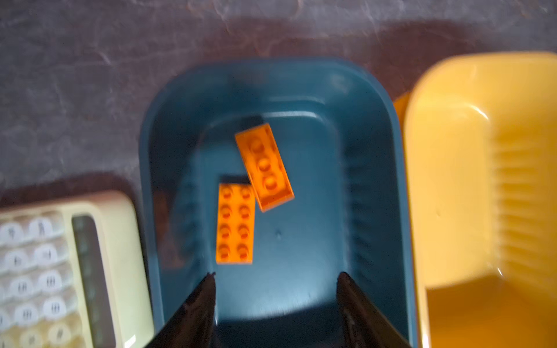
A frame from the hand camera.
The gap between the jaw tips and the teal tub @ (376, 157) is about 10.9 cm.
